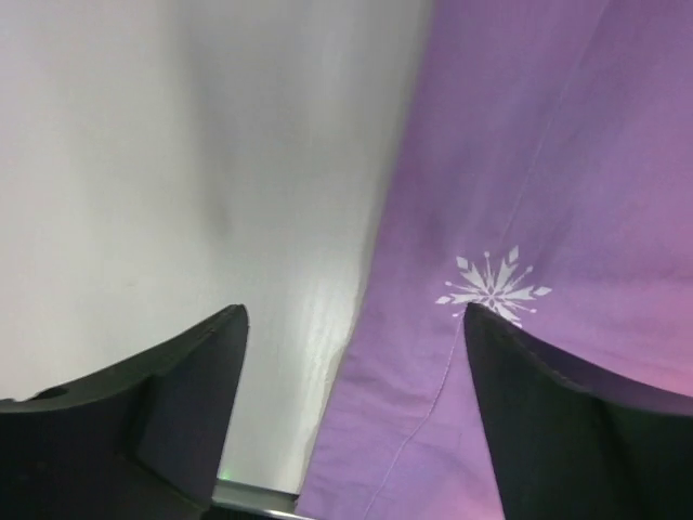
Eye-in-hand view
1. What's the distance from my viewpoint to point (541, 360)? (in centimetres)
Estimated at 9.3 cm.
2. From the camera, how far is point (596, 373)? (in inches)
That's 3.4 in.
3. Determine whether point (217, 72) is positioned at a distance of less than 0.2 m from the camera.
Yes
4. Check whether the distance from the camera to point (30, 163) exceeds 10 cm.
Yes
